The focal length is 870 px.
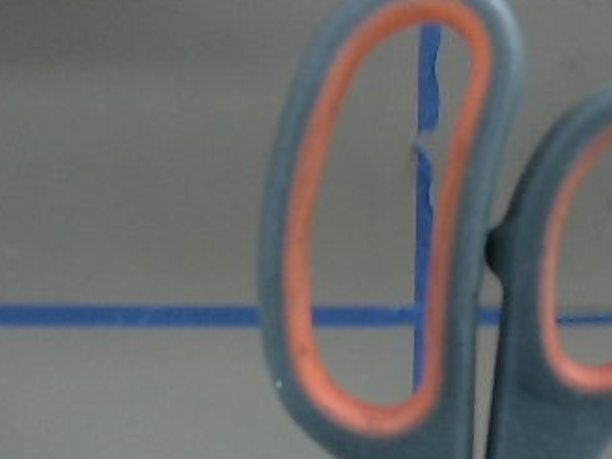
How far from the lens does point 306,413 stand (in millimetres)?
134

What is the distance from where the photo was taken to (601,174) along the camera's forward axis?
399 millimetres

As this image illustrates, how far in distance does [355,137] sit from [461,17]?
0.848 feet

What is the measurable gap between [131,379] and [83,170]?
0.097 m

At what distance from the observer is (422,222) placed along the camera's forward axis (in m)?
0.401

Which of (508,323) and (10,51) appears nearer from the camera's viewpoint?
(508,323)

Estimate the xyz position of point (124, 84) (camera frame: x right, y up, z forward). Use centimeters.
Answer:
(-7.9, 6.3, 39.9)

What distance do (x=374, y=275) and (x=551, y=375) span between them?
277mm

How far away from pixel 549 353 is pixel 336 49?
0.193ft

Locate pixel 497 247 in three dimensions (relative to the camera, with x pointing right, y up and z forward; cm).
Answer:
(2.9, -0.3, 13.1)

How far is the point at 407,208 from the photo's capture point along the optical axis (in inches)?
15.80

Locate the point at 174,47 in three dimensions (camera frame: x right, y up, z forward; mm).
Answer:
(-57, 79, 397)

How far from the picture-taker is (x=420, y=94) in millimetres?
398

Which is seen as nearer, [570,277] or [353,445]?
[353,445]

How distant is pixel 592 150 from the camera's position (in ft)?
0.422

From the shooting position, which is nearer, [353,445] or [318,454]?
[353,445]

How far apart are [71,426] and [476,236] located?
0.322 m

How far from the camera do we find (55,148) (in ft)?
1.315

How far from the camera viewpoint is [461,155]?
0.442 feet

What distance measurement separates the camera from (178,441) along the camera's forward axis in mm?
410

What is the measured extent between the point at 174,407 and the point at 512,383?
0.301 m
